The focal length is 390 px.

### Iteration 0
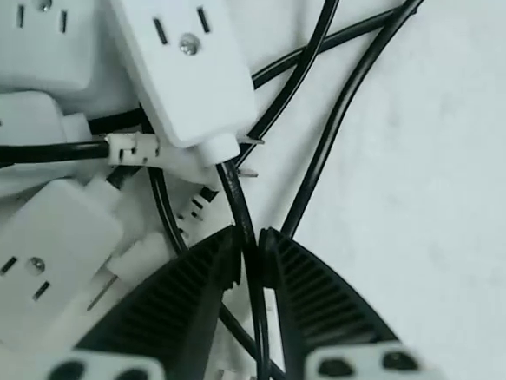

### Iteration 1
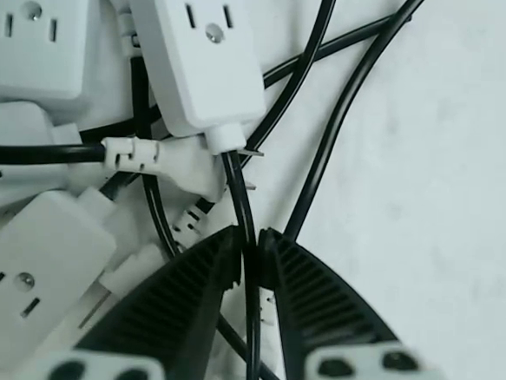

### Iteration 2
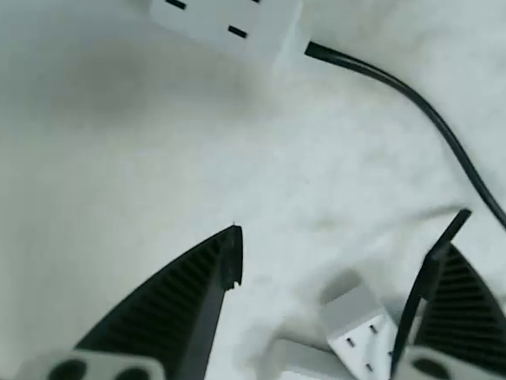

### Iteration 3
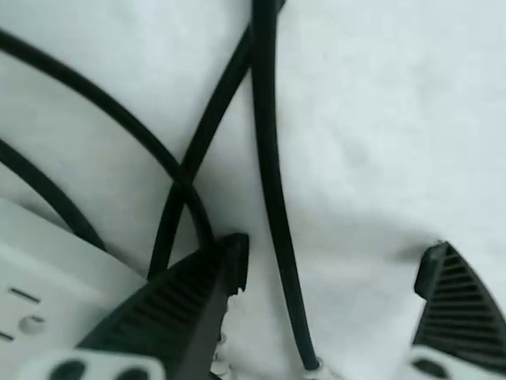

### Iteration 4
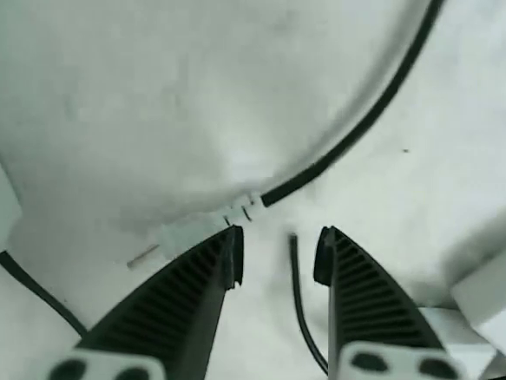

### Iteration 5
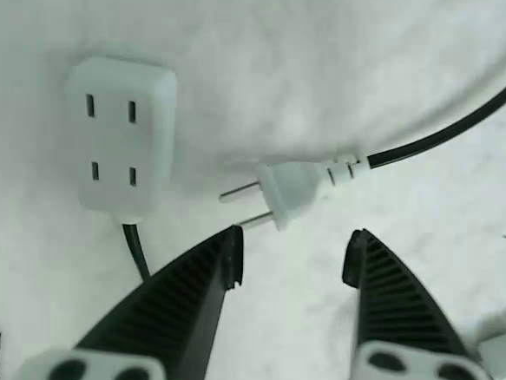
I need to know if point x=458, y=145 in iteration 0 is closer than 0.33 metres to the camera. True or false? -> True
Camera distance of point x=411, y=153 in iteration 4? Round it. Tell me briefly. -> About 0.13 metres.
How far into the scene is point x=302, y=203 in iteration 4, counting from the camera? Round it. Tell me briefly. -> The camera is 0.14 metres from point x=302, y=203 in iteration 4.
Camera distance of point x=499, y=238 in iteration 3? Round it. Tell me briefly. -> Roughly 0.11 metres from the viewpoint.
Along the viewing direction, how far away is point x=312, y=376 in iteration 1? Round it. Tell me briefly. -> Depth: 0.07 metres.
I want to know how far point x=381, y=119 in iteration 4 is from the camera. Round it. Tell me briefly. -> Point x=381, y=119 in iteration 4 sits about 0.12 metres away.
